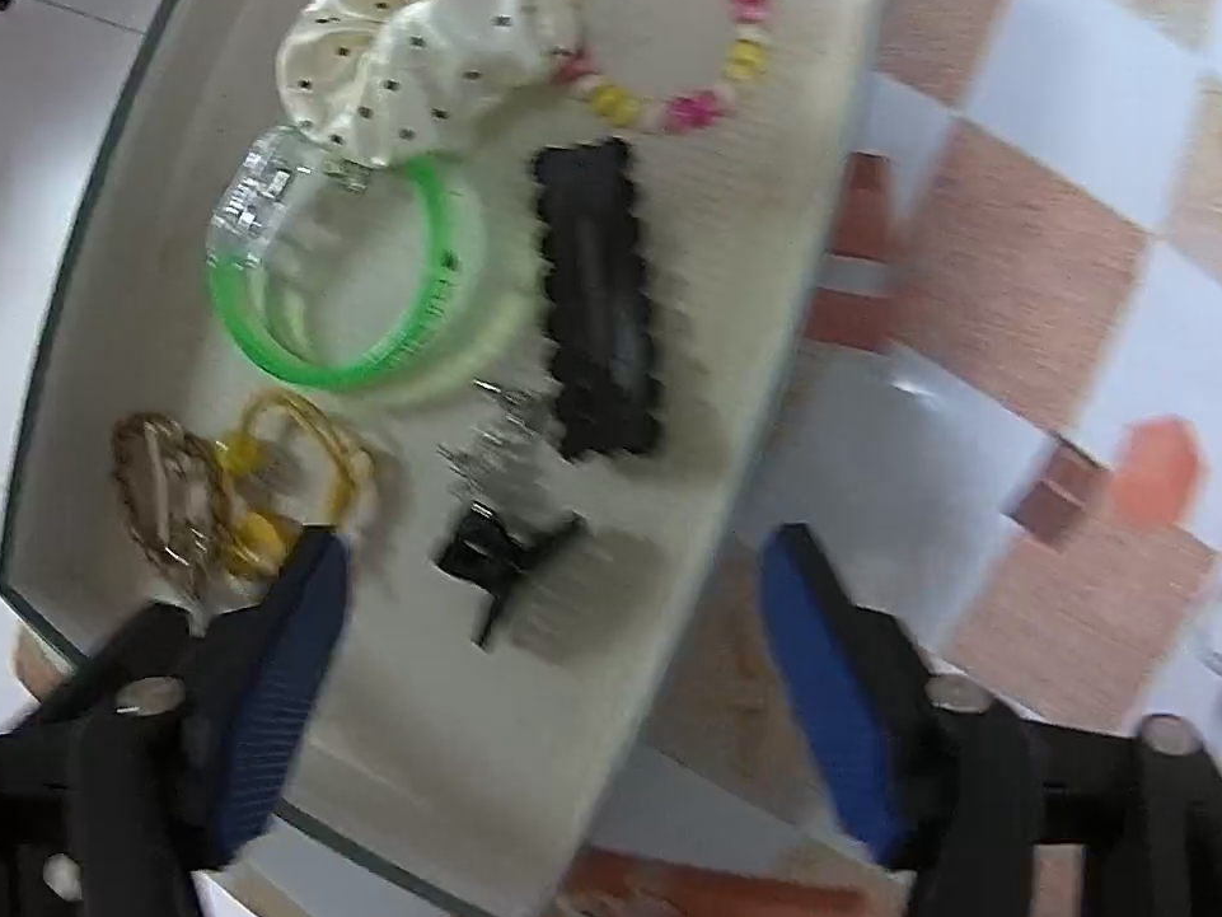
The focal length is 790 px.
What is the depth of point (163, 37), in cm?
22.0
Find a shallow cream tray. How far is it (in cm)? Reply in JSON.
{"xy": [455, 768], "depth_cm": 20.3}
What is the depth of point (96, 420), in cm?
24.4
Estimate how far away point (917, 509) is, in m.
0.182
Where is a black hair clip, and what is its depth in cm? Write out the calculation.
Location: (597, 281)
Edge pixels: (582, 146), (611, 452)
Span in the image = √((611 − 582)² + (452 − 146)²) = 307 px
Physical span ≈ 7.8 cm
Distance from the camera = focal length × physical span ÷ span in the image = 790 × 7.8 ÷ 307 = 20.1 cm
